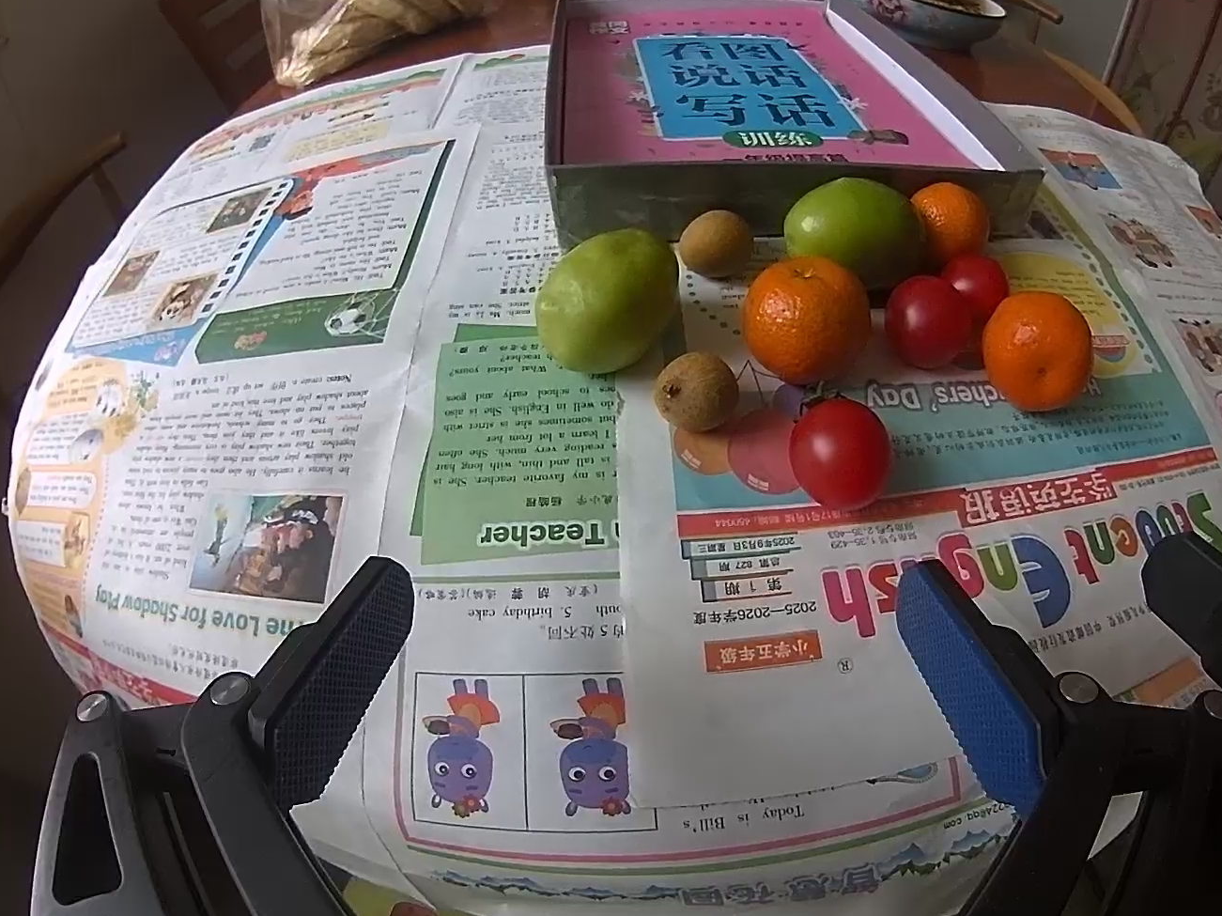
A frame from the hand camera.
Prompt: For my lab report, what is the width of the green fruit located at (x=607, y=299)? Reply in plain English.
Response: 49 mm, roughly.

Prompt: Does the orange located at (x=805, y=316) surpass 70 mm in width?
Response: no

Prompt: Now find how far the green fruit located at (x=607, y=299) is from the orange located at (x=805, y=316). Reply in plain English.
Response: roughly 58 mm

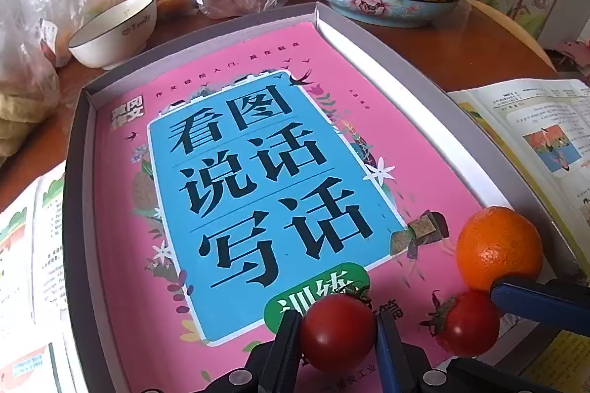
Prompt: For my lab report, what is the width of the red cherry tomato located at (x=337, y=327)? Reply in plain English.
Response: 27 mm, roughly.

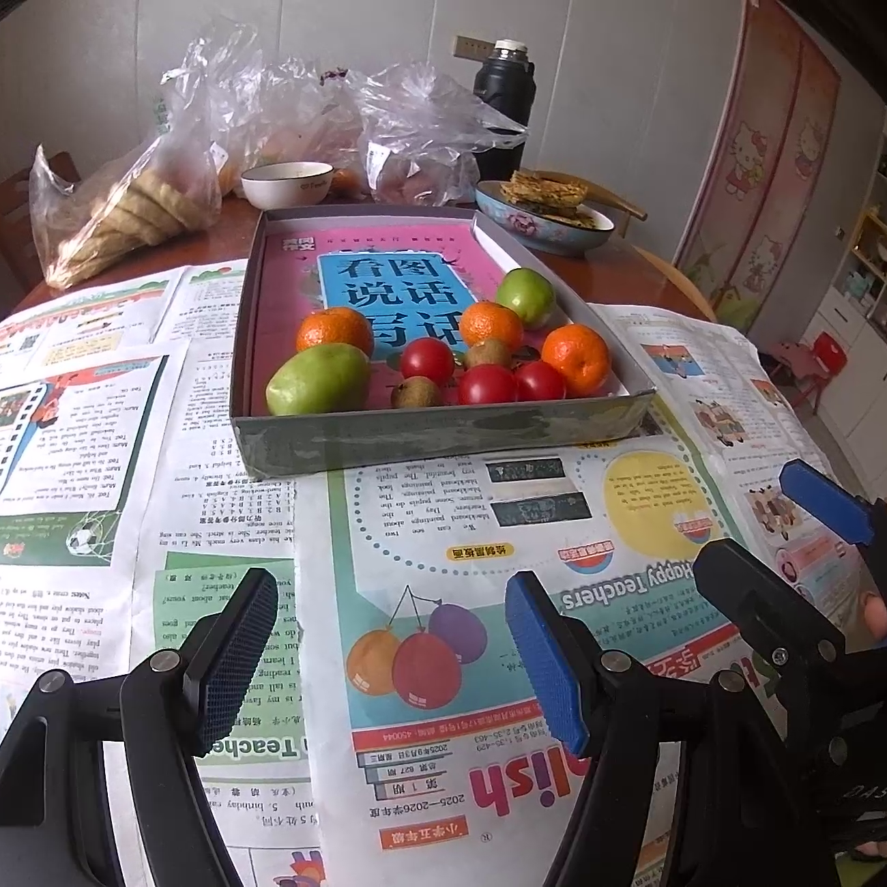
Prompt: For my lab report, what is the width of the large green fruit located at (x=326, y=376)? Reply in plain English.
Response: 44 mm, roughly.

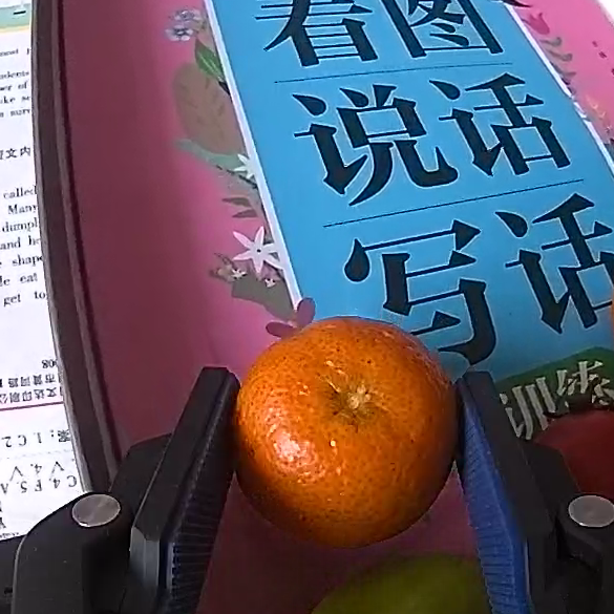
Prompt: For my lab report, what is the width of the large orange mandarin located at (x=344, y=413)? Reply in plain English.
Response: 37 mm, roughly.

